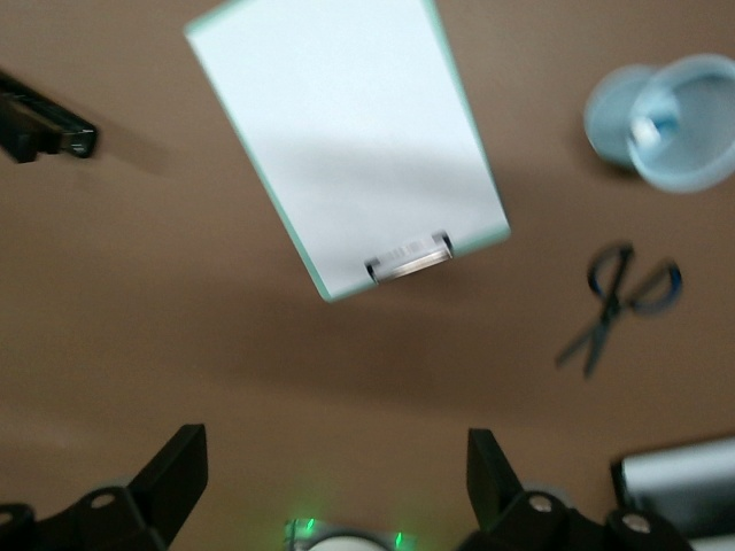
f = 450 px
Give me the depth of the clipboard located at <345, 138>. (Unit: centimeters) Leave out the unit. 44.8
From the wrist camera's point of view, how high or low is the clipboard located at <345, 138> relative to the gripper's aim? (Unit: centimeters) up: 16.6
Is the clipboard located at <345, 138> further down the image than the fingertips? no
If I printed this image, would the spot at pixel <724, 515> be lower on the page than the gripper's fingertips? yes
